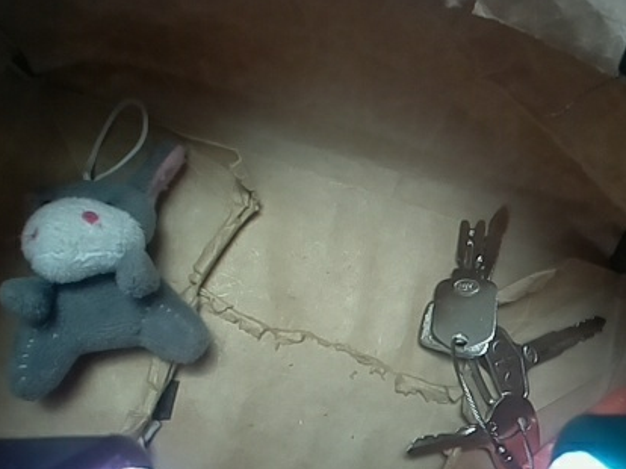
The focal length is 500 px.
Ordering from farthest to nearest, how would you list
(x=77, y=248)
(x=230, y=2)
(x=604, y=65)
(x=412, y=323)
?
(x=412, y=323)
(x=230, y=2)
(x=77, y=248)
(x=604, y=65)

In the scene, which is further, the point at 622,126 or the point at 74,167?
the point at 74,167

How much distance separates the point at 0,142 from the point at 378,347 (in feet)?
0.52

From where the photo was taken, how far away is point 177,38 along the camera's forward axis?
176 millimetres

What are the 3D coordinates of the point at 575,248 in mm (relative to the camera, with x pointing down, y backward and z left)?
(5, -188, -101)

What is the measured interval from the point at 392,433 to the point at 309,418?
31 mm

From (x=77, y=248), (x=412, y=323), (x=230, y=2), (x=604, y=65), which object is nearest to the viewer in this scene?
(x=604, y=65)

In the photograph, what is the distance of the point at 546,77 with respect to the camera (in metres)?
0.13

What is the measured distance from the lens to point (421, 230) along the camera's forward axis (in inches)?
7.56

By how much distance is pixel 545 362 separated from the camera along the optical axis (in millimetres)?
178

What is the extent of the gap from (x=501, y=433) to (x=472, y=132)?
110mm

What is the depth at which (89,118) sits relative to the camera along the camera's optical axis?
0.19 m

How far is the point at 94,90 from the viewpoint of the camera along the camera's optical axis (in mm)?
195

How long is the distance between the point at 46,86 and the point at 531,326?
0.673 feet

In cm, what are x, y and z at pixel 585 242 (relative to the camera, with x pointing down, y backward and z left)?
(0.2, -18.7, -10.5)

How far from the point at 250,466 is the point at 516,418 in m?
0.10

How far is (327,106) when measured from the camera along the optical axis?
190 millimetres

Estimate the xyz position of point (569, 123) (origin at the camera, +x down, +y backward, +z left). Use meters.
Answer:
(-0.032, -0.141, -0.073)

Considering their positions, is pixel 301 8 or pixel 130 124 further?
pixel 130 124

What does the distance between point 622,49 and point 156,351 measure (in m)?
0.14

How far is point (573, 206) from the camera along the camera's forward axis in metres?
0.19

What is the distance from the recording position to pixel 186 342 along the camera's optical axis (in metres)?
0.15
